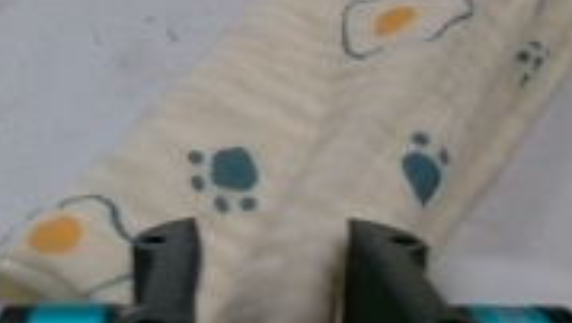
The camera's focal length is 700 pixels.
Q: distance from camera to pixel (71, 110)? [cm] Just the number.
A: 17.6
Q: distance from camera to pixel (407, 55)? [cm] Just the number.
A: 15.6
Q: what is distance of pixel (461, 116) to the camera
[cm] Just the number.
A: 15.2
